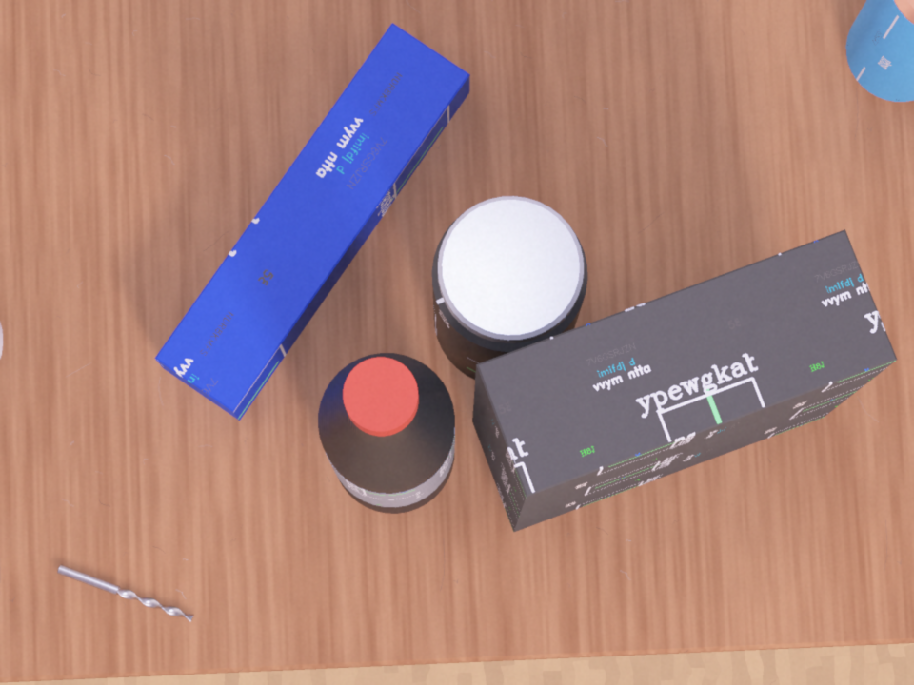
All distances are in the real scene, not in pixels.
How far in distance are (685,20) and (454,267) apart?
241mm

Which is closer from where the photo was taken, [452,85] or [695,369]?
[695,369]

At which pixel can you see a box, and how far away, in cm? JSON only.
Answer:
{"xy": [678, 380], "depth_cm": 103.0}

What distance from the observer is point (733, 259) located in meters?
1.249

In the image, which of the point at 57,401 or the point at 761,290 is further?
the point at 57,401

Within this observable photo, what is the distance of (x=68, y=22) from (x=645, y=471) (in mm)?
378

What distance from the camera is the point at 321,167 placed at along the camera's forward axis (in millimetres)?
1216

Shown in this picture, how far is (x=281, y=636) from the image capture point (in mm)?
1221

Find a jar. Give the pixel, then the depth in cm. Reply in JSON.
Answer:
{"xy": [506, 280], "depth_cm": 109.8}

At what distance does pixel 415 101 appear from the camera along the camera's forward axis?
1221 mm

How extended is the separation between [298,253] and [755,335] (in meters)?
0.269

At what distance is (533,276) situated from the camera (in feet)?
3.605

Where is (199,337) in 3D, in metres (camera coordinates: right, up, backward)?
(-0.123, 0.002, -1.204)

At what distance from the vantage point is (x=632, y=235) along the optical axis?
1.250 m

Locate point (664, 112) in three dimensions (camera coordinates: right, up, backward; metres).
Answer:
(0.104, 0.115, -1.260)

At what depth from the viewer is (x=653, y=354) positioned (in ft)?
3.384

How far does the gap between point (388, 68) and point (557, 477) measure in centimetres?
28.4

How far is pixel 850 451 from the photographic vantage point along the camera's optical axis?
123.5cm
